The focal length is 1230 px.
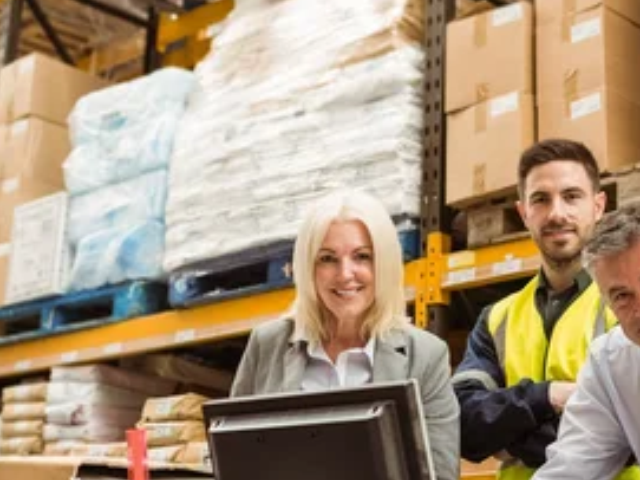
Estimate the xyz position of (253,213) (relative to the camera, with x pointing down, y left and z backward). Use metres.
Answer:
(-0.09, 0.23, -4.34)

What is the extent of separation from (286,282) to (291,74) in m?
0.73

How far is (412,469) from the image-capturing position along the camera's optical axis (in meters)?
1.43

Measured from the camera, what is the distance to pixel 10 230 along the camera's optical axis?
564 centimetres

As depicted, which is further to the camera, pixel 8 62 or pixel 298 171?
pixel 8 62

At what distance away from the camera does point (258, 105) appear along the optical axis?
14.6 feet

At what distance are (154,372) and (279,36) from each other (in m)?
1.76

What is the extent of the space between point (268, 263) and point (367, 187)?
1.99 feet

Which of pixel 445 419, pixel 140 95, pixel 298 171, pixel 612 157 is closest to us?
pixel 445 419

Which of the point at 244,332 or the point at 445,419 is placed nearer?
the point at 445,419

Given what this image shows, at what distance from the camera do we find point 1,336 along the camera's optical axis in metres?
5.68

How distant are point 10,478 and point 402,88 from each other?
2241 mm

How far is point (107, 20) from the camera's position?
23.0 feet

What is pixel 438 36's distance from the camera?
13.3 ft

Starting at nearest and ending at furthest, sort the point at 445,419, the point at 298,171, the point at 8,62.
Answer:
the point at 445,419 → the point at 298,171 → the point at 8,62

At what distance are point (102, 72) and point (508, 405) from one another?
5281 millimetres

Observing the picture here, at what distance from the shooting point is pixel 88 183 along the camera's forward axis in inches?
200

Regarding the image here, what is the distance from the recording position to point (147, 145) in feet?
15.9

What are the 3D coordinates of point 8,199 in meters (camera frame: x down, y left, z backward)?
(-0.18, 1.38, -5.69)

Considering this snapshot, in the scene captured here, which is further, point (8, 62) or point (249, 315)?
point (8, 62)

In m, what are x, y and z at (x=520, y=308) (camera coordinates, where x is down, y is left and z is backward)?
(0.17, -0.49, -2.94)

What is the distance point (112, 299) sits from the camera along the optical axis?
5.08 metres

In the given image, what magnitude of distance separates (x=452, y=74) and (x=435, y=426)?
1.82 meters
